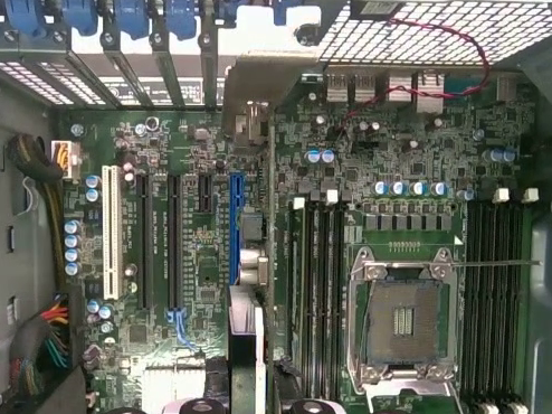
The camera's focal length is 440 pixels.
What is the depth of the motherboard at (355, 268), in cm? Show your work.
Actual span ≈ 31.3 cm
Opposite edges: (66, 265), (525, 270)
Span in pixels = √((525 − 66)² + (270 − 265)²) = 459 px
Distance from the camera = focal length × actual span / span in pixels = 440 × 31.3 / 459 = 30.0 cm
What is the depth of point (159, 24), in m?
0.176
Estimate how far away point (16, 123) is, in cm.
24.0
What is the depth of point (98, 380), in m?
0.299
